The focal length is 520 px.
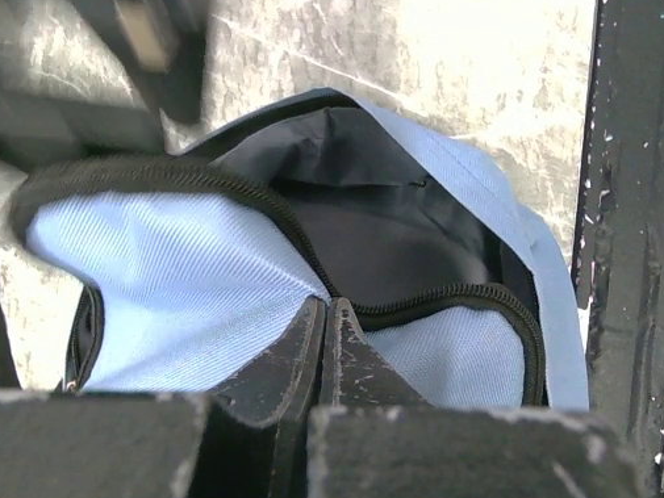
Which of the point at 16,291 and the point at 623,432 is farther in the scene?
the point at 16,291

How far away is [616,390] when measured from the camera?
317 millimetres

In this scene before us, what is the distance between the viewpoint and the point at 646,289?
1.030ft

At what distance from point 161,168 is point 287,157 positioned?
181 millimetres

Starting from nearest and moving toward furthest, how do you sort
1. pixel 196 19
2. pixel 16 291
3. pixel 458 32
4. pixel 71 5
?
pixel 71 5 → pixel 196 19 → pixel 458 32 → pixel 16 291

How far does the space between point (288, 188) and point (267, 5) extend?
148 mm

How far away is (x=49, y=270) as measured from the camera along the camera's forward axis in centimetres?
42.7

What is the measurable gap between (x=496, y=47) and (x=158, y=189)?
0.274m

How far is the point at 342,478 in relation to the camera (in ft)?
0.102

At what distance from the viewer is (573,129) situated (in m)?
0.330

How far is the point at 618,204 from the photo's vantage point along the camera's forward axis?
0.320m

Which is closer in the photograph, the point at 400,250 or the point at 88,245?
the point at 88,245

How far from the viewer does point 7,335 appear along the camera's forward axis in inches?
17.05

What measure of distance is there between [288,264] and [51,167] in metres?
0.078

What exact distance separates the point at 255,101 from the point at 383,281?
168 millimetres

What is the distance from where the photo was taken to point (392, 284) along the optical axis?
0.332 m

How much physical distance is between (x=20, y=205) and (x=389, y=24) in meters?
0.283

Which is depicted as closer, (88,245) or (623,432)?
(88,245)

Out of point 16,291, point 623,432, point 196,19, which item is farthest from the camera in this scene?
point 16,291

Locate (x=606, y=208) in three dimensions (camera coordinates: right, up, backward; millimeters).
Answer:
(177, 26, -322)

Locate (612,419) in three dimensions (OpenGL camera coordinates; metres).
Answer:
(0.177, -0.108, -0.317)

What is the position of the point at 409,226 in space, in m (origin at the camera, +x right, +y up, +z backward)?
(0.051, 0.015, -0.335)

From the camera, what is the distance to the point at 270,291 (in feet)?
0.531
